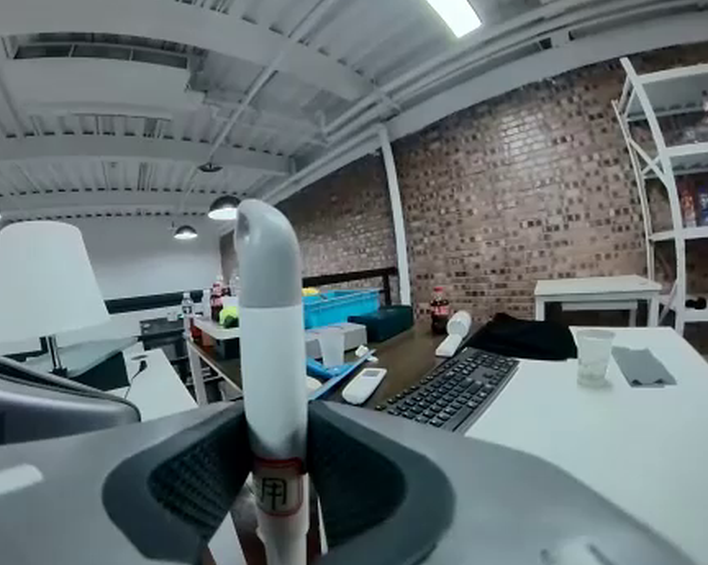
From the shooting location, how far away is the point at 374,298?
1.07 metres

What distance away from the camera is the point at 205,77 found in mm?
1550

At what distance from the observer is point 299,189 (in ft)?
11.57

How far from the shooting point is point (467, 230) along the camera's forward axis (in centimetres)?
221.0

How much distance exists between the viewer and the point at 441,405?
368 mm

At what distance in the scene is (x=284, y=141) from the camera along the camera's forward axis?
3026 mm

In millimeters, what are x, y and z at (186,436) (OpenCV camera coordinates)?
(-47, 47, 55)

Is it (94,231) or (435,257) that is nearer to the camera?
(435,257)

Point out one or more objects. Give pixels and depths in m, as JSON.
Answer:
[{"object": "white broom handle", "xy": [269, 311], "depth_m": 0.075}]

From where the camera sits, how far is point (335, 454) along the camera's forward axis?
3.10 inches

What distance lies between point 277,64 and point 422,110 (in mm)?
1485

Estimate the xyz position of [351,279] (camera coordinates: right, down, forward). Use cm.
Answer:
(-1.9, -2.9, 217.0)

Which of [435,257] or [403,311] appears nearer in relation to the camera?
[403,311]

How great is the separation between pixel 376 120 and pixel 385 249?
1.44 metres

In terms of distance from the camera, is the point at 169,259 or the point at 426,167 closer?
the point at 426,167

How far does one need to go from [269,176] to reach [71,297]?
4.24 meters

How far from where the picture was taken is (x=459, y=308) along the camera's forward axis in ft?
7.59

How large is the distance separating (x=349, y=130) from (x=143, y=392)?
9.466ft
